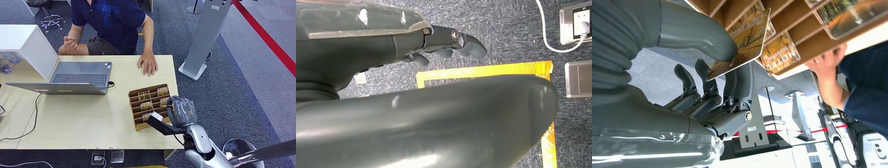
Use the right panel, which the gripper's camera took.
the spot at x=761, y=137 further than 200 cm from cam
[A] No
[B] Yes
A

